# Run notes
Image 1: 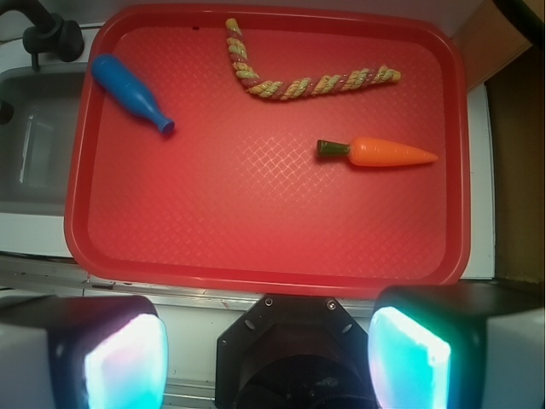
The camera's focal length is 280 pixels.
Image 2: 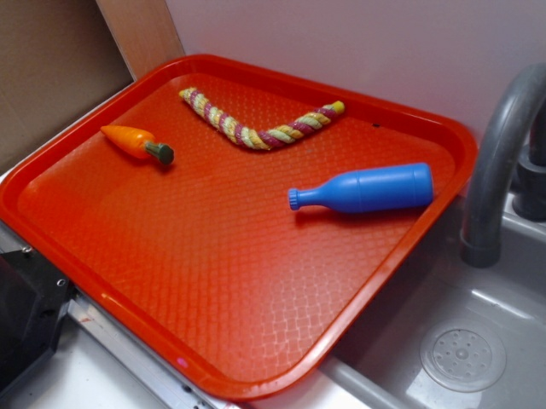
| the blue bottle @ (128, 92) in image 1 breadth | 0.033 m |
